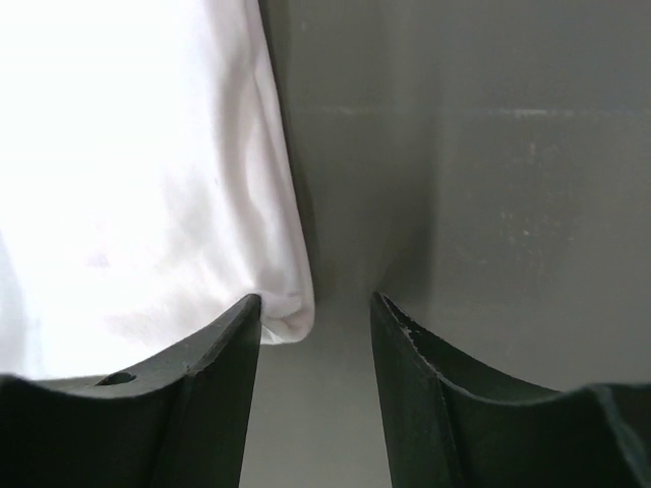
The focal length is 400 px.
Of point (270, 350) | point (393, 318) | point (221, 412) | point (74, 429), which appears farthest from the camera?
point (270, 350)

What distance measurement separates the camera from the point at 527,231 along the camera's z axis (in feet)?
0.435

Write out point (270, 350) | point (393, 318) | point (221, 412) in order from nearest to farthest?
1. point (221, 412)
2. point (393, 318)
3. point (270, 350)

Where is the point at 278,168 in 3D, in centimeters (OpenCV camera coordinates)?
(-1.7, -2.8, 14.0)

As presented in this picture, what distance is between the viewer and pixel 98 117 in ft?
0.487

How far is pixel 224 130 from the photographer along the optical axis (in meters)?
0.137

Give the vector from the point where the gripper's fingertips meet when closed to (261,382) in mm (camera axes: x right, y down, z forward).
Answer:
(-24, 39, 25)

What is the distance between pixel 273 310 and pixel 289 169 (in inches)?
2.05

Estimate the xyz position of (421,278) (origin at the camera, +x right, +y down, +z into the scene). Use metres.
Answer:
(0.035, 0.011, 0.145)

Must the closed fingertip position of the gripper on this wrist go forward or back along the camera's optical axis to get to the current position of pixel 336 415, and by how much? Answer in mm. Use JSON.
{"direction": "forward", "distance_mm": 22}

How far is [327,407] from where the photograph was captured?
0.170 m

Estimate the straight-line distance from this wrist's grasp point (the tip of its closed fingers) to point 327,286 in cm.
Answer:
0.8

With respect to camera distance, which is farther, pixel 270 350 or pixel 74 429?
pixel 270 350

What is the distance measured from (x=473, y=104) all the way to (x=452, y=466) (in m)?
0.105

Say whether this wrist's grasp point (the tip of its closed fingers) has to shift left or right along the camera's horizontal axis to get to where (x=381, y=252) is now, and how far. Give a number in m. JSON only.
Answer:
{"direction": "right", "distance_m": 0.024}

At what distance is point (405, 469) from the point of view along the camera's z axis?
9.0 cm

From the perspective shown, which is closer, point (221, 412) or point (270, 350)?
point (221, 412)

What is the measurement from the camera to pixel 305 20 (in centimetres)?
12.8

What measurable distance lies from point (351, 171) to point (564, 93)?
6.9 cm

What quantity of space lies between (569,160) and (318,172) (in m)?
0.081

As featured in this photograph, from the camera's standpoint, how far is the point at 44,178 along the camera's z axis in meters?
0.161

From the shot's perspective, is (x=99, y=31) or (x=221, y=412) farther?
(x=99, y=31)

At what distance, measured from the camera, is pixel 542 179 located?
127 millimetres

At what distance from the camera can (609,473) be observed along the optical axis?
1.29 inches

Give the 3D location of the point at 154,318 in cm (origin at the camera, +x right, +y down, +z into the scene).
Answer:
(-7.1, 3.0, 16.5)

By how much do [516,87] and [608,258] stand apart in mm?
64

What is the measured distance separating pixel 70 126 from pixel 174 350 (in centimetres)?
11.3
